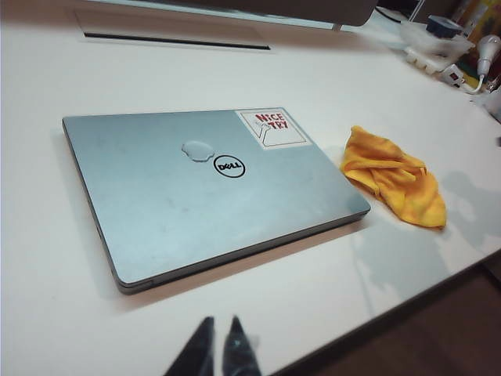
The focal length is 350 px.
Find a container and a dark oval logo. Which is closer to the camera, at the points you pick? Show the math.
Container: at (439, 43), depth: about 97.1 cm
Dark oval logo: at (229, 165), depth: about 43.8 cm
Depths: 43.8 < 97.1
Closer to the camera: dark oval logo
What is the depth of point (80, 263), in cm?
31.6
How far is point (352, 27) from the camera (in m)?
1.103
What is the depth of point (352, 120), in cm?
67.2
